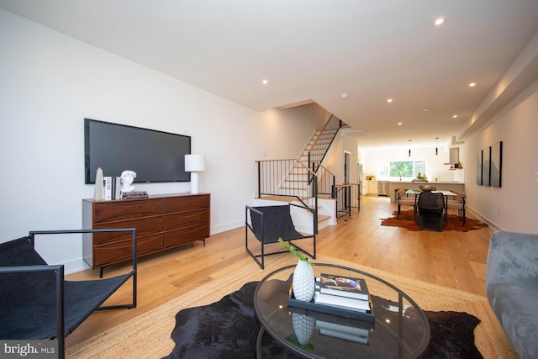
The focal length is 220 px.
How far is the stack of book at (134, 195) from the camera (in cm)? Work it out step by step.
Opposite edges: (121, 195), (148, 194)
Actual size ≈ 33.2 cm
Size in the image = √((148 - 121)² + (195 - 194)²) = 27 px
Distance from the camera = focal length × actual size / size in the image = 220 × 33.2 / 27 = 270.5 cm
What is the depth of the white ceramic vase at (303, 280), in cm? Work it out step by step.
Opposite edges: (303, 260), (303, 301)
Actual size ≈ 24.6 cm
Size in the image = 301 - 260 = 41 px
Distance from the camera = focal length × actual size / size in the image = 220 × 24.6 / 41 = 132.0 cm
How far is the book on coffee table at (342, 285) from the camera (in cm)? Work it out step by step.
Opposite edges: (315, 282), (368, 290)
Actual size ≈ 32.9 cm
Size in the image = √((368 - 315)² + (290 - 282)²) = 54 px
Distance from the camera = focal length × actual size / size in the image = 220 × 32.9 / 54 = 134.0 cm
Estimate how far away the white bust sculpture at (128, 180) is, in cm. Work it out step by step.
Opposite edges: (128, 170), (128, 192)
Actual size ≈ 27.6 cm
Size in the image = 192 - 170 = 22 px
Distance from the camera = focal length × actual size / size in the image = 220 × 27.6 / 22 = 276.0 cm
